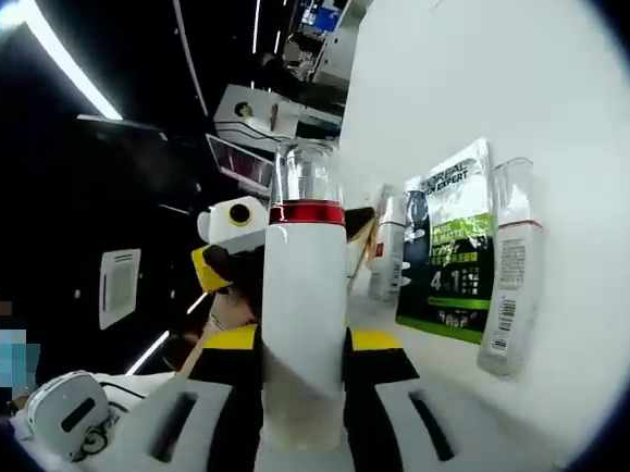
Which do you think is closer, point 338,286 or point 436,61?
point 338,286

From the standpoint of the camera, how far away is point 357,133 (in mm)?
489

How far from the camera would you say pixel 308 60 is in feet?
11.255

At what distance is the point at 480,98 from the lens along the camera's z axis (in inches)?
5.63

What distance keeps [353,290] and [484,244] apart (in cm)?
23.5

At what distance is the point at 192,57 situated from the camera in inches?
94.24

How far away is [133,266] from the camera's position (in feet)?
6.926

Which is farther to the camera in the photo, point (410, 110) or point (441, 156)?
point (410, 110)

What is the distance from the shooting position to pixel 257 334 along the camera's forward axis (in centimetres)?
9.8

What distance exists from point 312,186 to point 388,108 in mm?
335

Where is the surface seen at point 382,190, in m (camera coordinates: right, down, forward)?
(0.092, -0.061, 0.300)

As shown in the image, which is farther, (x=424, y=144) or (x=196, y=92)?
(x=196, y=92)

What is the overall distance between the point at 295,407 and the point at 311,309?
50mm

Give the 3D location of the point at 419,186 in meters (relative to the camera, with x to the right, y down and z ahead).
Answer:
(0.116, -0.053, 0.231)

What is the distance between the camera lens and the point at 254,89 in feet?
14.071

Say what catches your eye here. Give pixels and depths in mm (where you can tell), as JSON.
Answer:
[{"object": "sachet", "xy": [451, 250], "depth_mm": 167}, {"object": "slim bottle", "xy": [508, 281]}]

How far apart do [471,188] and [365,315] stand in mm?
206

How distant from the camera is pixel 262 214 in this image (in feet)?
0.805
